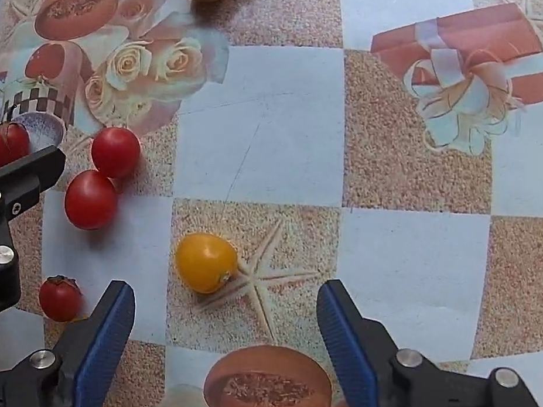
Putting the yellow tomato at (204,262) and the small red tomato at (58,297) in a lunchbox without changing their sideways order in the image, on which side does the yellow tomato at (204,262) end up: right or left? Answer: right
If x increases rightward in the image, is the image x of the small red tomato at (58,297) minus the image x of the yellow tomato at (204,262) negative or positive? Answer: negative
